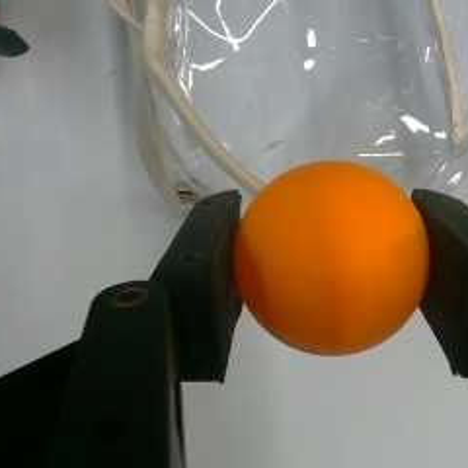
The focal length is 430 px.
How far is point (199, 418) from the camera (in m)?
0.322
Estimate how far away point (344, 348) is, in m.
0.090
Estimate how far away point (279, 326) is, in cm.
9.0
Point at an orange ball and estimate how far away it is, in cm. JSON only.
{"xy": [332, 240], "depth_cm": 8.5}
